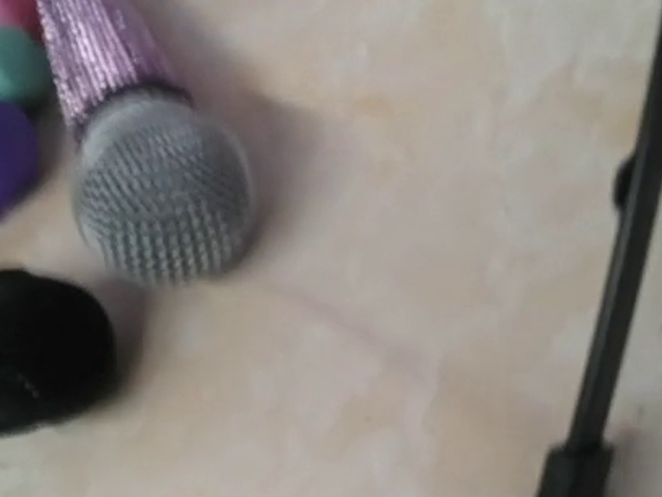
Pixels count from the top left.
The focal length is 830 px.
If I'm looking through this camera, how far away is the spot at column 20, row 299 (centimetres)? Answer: roughly 21.7 cm
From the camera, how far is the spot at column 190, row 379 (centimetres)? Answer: roughly 22.5 cm
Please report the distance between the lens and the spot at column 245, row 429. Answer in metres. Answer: roughly 0.207 m
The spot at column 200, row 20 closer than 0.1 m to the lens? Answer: no
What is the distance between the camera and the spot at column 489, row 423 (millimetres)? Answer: roughly 174 mm
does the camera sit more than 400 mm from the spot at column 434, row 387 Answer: no
